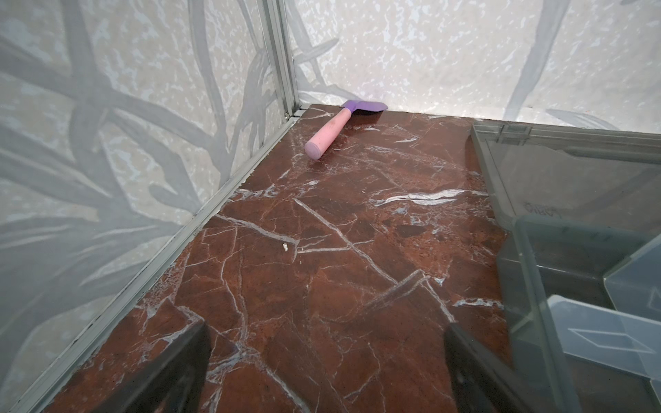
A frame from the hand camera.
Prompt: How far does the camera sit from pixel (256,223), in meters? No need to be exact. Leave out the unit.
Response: 0.25

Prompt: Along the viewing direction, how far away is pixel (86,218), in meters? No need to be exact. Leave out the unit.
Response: 0.22

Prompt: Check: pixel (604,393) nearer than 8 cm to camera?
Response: Nope

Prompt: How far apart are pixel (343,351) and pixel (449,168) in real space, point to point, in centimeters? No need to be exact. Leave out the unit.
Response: 23

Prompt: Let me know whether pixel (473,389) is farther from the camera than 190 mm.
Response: Nope

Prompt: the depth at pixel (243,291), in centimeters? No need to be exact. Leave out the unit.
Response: 20

